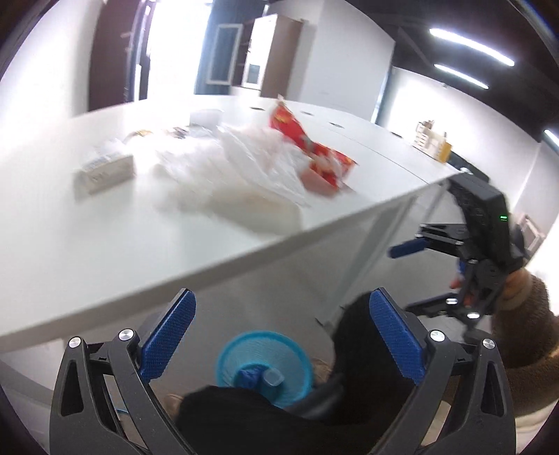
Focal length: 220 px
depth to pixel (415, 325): 7.1 centimetres.
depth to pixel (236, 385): 55.5 centimetres.
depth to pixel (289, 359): 62.3 centimetres.
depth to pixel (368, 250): 61.1 centimetres.
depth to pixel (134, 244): 14.5 centimetres.
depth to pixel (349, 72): 221.5 centimetres.
